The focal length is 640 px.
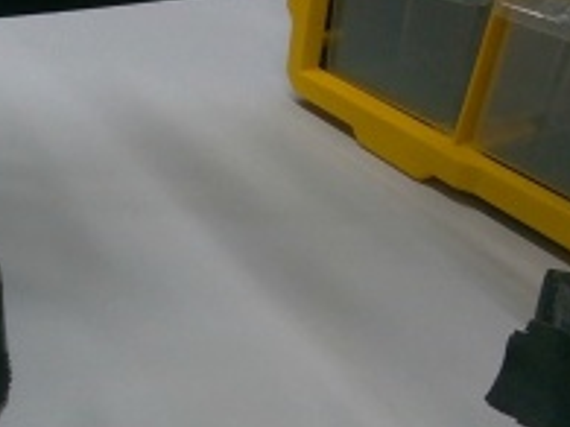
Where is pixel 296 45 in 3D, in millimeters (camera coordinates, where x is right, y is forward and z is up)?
(6, 421, 107)

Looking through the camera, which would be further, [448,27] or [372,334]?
[448,27]

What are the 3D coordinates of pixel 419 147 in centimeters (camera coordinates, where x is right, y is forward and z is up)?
(7.0, 35.4, 3.4)

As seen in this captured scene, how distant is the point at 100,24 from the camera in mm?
549

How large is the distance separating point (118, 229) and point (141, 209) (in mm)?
21

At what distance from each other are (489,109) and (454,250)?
0.245 feet

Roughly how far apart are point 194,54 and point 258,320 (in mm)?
308

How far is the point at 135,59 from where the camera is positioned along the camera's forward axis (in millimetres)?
484

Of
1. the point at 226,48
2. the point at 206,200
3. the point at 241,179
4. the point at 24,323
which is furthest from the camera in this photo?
the point at 226,48

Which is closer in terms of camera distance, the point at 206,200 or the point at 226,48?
the point at 206,200

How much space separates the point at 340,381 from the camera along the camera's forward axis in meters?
0.23

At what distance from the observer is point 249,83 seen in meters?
0.46

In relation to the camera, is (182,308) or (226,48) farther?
(226,48)

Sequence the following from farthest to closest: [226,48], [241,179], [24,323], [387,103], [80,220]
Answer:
[226,48]
[387,103]
[241,179]
[80,220]
[24,323]

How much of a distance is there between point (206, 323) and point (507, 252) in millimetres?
150

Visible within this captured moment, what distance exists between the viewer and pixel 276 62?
501mm

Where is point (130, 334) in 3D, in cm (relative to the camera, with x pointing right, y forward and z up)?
(-5.9, 23.5, -4.6)

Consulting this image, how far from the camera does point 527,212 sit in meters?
0.32

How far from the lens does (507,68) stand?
31.8cm

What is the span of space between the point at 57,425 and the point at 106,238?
10.7cm

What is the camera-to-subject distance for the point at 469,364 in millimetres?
244

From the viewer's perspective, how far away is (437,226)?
32.5cm

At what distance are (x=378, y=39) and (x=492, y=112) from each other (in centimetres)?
8.5
